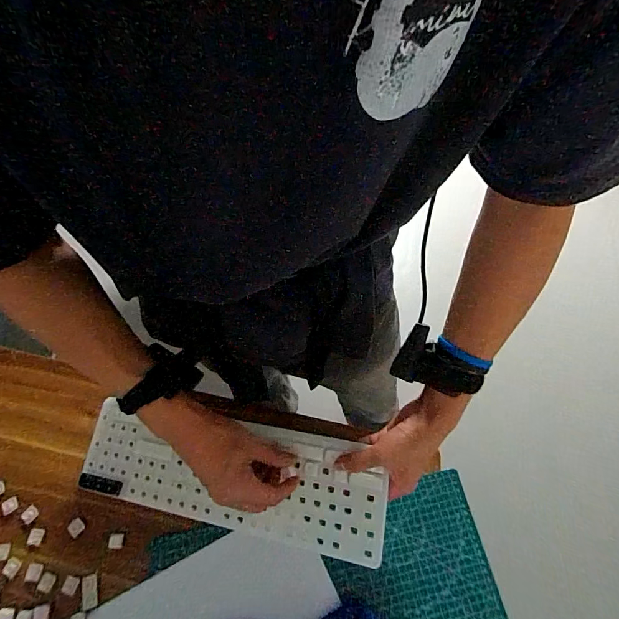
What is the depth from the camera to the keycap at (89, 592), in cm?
48.9
